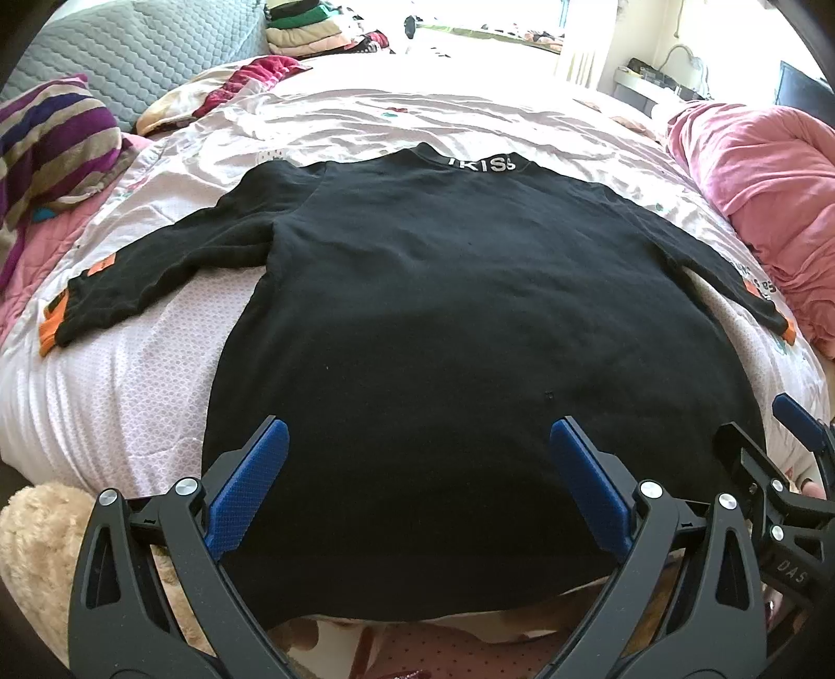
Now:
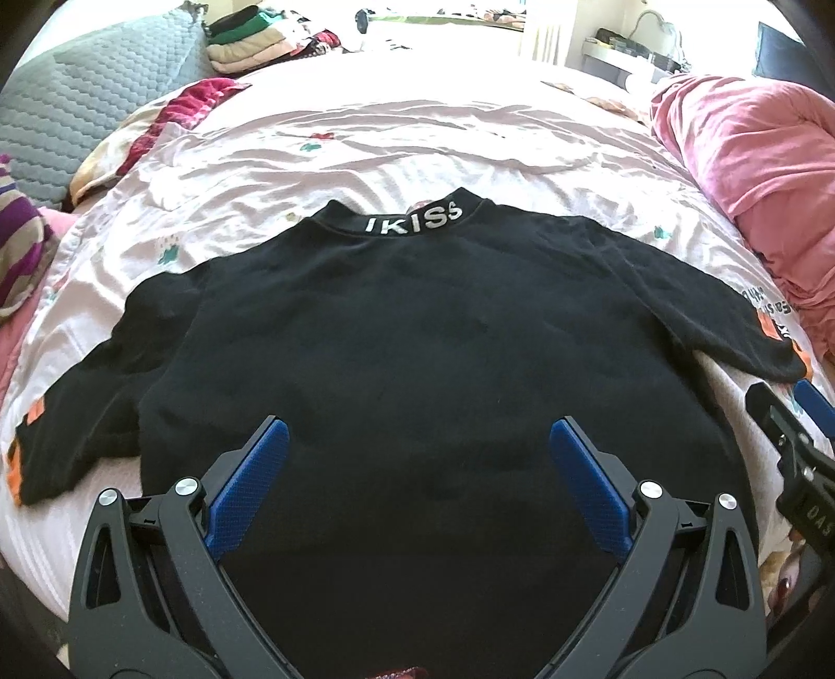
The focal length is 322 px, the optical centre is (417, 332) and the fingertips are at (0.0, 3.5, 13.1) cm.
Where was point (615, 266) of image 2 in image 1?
[624, 213]
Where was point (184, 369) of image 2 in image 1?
[310, 213]
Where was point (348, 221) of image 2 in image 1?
[435, 157]
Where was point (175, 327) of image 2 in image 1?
[299, 191]
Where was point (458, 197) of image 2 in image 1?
[512, 157]
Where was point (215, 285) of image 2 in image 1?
[332, 174]
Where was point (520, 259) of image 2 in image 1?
[557, 198]
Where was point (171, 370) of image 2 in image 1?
[298, 212]
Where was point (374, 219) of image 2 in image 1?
[453, 159]
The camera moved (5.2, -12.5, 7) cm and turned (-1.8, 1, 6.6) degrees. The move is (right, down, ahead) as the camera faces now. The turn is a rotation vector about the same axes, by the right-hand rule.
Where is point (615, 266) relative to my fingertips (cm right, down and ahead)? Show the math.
In image 1: (624, 213)
Lens distortion: too large to triangulate
Estimated depth ≈ 24.6 cm
Right of the camera ≈ 17.9 cm
Down from the camera ≈ -6.0 cm
Offset = (right, down, depth) - fingertips = (17.9, -6.0, 24.6) - (0.0, 3.5, 13.1) = (17.9, -9.5, 11.5) cm
Between the fingers? no
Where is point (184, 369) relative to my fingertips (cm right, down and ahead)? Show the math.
In image 1: (310, 213)
Lens distortion: too large to triangulate
Estimated depth ≈ 17.9 cm
Right of the camera ≈ -16.1 cm
Down from the camera ≈ 2.5 cm
Offset = (right, down, depth) - fingertips = (-16.1, 2.5, 17.9) - (0.0, 3.5, 13.1) = (-16.1, -1.0, 4.8) cm
Between the fingers? no
